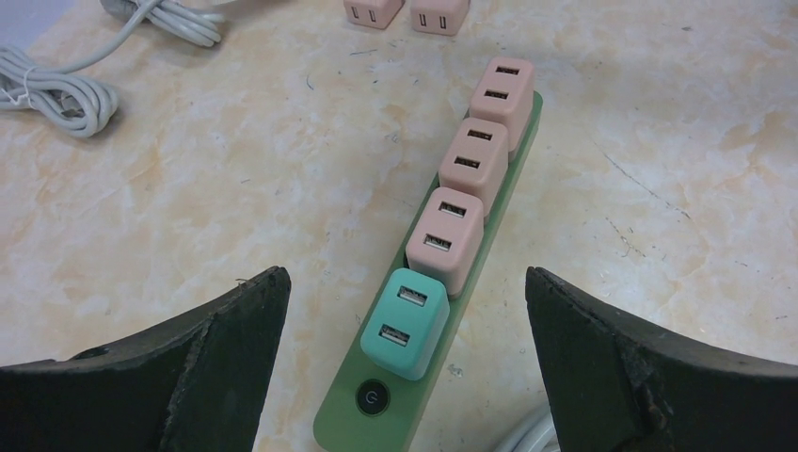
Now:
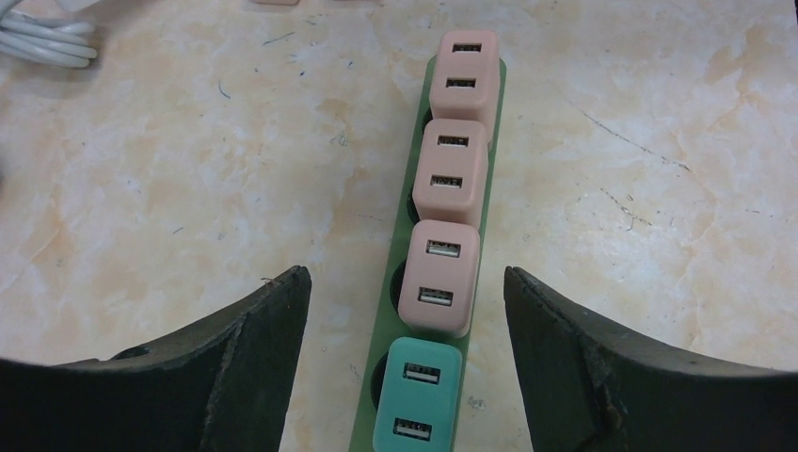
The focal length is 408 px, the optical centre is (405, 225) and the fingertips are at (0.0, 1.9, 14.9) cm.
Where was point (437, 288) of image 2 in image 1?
[440, 237]
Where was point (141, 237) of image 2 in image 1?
[215, 181]
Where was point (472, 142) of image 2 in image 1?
[495, 138]
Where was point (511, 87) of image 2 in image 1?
[546, 122]
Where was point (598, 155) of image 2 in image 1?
[609, 190]
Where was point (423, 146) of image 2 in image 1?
[456, 135]
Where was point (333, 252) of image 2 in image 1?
[365, 223]
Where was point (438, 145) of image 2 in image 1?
[467, 136]
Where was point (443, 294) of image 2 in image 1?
[444, 243]
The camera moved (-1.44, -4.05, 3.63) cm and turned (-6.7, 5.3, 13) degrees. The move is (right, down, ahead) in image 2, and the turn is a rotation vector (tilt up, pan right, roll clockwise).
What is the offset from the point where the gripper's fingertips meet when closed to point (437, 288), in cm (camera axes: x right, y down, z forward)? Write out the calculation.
In image 1: (440, 237)
Lens distortion: small
Without the rotation = (440, 237) rotated by (6.7, -5.3, -13) degrees = (399, 186)
Disparity in y = 186 - 288 = -102 px
Pixels from centre = 186 - 225 = -39 px
Depth = (focal length × move down - pixels from centre × move ahead) / disparity = (408 × (-4.05) - (-39) × 3.63) / (-102) = (-1652.4 - (-141.57)) / (-102) = -1510.83 / (-102) = 14.8 cm
Right of the camera = (x - centre x) × depth / focal length = (437 - 405) × 14.8 / 408 = 1.2 cm
Down from the camera = (y - centre y) × depth / focal length = (288 - 225) × 14.8 / 408 = 2.3 cm
Offset = (right, down, depth) - fingertips = (1.2, 2.3, 14.8) - (0.0, 1.9, 14.9) = (1.2, 0.4, -0.1) cm
Between the fingers? yes
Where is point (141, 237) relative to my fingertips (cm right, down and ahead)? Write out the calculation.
In image 1: (215, 181)
Lens distortion: small
Without the rotation = (215, 181) rotated by (6.7, -5.3, -13) degrees = (153, 180)
Disparity in y = 180 - 237 = -57 px
Pixels from centre = 180 - 225 = -45 px
Depth = (focal length × move down - pixels from centre × move ahead) / disparity = (408 × (-4.05) - (-45) × 3.63) / (-57) = (-1652.4 - (-163.35)) / (-57) = -1489.05 / (-57) = 26.1 cm
Right of the camera ≈ -17.1 cm
Down from the camera ≈ 0.8 cm
Offset = (right, down, depth) - fingertips = (-17.1, 0.8, 26.1) - (0.0, 1.9, 14.9) = (-17.1, -1.1, 11.2) cm
Between the fingers? no
